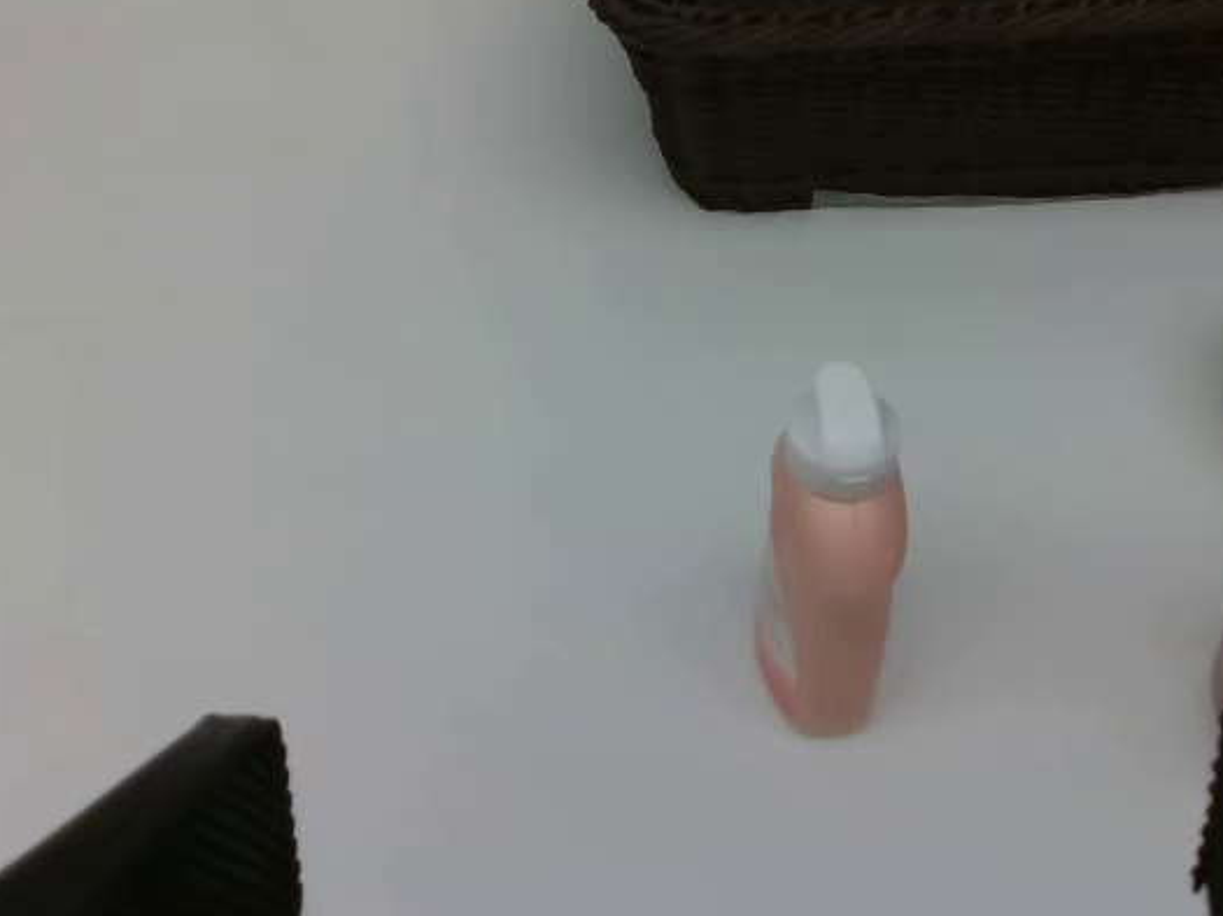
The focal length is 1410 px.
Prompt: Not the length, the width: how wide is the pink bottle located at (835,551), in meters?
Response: Probably around 0.034 meters.

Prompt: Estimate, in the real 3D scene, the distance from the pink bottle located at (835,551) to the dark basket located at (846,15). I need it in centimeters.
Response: Best guess: 19.5 centimeters.

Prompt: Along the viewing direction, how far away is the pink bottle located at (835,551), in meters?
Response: That's 0.340 meters.

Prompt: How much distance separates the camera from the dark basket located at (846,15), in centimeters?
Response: Depth: 45.1 centimeters.

